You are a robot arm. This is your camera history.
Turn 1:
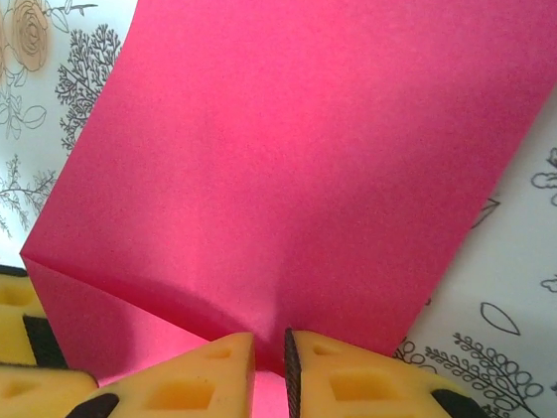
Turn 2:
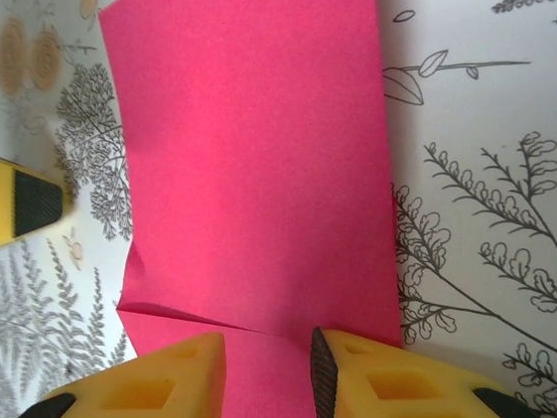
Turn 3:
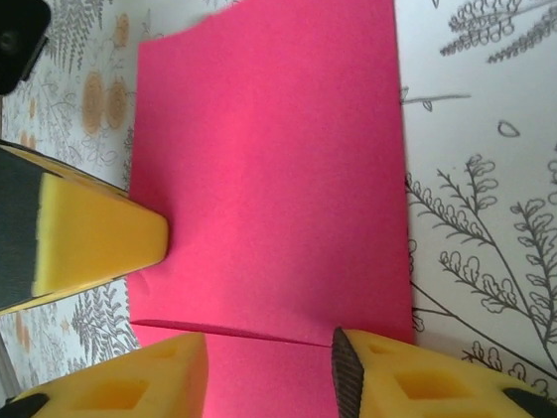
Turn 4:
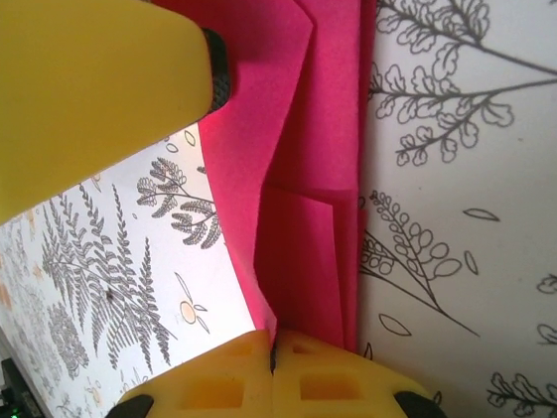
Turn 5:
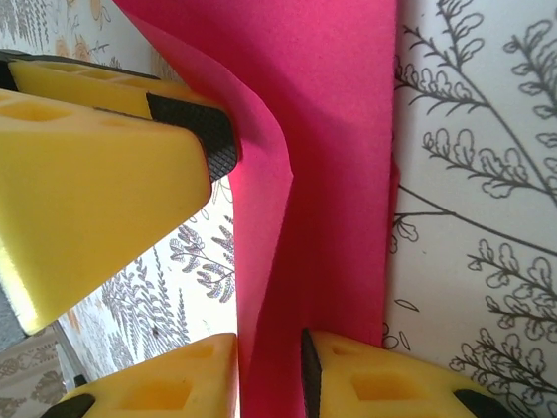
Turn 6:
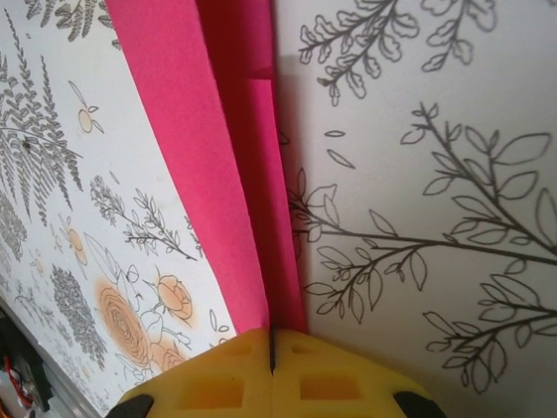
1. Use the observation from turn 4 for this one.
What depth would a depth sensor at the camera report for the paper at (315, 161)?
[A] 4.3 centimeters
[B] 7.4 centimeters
B
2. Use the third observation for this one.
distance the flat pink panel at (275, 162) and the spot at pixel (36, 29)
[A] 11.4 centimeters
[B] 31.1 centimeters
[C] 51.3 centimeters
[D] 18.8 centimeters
A
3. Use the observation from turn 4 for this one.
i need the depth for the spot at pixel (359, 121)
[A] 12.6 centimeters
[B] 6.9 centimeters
B
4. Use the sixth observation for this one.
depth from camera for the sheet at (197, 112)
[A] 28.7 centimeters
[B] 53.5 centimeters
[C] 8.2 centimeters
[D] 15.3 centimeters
C
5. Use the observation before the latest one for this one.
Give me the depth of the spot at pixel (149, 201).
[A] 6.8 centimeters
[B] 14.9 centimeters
A
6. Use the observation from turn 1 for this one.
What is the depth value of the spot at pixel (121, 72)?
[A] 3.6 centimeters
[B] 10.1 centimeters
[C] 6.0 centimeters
B
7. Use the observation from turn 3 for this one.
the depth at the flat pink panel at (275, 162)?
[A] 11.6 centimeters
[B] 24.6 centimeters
A
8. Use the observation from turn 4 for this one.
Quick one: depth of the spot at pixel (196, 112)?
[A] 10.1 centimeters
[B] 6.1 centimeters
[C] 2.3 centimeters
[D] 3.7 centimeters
B
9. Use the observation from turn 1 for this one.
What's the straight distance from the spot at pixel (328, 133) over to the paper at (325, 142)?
0.2 centimeters
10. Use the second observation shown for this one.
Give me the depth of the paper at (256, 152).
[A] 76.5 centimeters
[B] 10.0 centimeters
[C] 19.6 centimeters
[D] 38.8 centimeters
B
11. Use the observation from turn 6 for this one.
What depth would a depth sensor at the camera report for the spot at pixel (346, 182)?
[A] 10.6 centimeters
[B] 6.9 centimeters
B
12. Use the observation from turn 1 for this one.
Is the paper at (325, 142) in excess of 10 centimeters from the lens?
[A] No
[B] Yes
A
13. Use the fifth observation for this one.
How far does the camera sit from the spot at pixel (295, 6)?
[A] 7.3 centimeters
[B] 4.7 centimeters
A
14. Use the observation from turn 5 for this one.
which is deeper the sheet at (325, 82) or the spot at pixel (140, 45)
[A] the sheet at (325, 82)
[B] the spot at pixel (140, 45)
B
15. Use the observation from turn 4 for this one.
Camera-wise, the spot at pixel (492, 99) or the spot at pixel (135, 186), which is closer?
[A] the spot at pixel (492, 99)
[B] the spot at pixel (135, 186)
A
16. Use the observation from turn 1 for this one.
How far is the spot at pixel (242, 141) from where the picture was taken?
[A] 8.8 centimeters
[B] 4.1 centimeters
A
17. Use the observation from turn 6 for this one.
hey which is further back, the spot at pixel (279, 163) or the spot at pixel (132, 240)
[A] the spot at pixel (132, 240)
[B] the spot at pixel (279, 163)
A
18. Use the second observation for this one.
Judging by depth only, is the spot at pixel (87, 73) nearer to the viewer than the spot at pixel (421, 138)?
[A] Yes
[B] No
B
